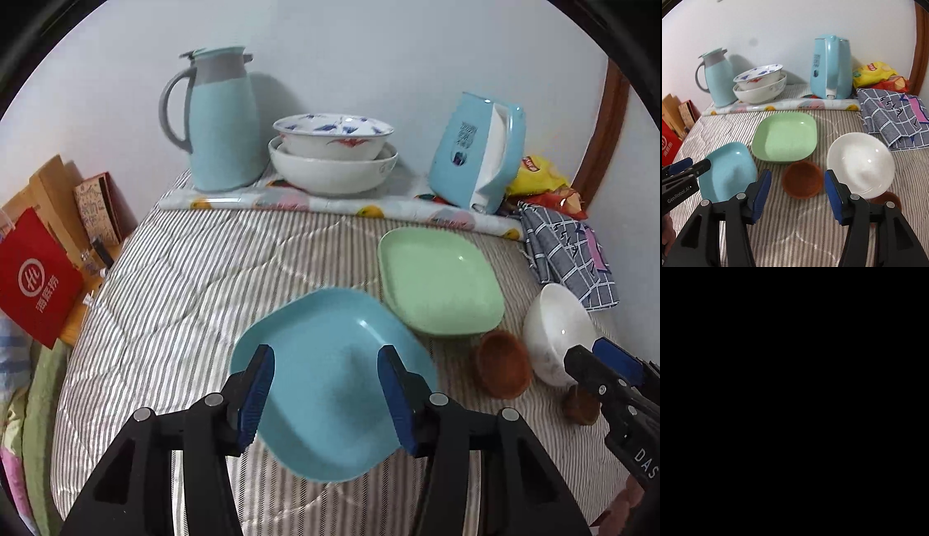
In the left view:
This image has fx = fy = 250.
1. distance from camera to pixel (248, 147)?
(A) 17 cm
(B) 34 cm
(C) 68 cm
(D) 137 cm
B
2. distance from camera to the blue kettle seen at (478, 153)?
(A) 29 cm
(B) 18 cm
A
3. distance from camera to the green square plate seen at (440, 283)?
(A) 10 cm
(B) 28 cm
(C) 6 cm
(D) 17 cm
B
